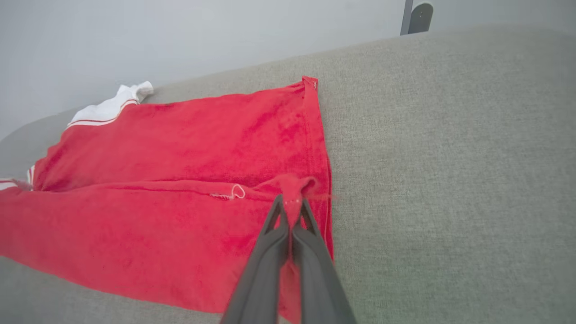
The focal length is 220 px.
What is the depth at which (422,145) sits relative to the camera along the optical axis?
19.5 centimetres

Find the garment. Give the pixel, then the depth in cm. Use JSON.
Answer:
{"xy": [180, 134], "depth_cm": 26.6}

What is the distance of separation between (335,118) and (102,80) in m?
0.675

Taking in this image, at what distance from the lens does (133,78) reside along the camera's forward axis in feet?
1.896

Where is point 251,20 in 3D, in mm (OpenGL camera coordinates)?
(-71, 283, -441)

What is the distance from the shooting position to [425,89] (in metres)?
0.225

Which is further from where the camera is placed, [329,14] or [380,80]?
[329,14]

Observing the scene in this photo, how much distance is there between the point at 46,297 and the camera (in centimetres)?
22.1

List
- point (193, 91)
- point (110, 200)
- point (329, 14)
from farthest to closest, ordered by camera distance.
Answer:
point (329, 14), point (193, 91), point (110, 200)

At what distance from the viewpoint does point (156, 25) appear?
45.6 cm

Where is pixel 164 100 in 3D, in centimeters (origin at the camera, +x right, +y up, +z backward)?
(-18.6, 9.4, -33.8)

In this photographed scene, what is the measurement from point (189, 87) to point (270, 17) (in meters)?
0.227

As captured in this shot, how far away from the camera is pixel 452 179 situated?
175 millimetres

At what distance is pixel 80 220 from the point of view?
20.9cm

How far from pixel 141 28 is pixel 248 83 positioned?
0.350m

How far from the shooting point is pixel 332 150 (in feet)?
0.693

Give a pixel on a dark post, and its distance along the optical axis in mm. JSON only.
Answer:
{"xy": [414, 15], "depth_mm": 440}

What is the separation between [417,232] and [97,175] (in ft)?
1.134

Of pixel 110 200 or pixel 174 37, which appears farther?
pixel 174 37
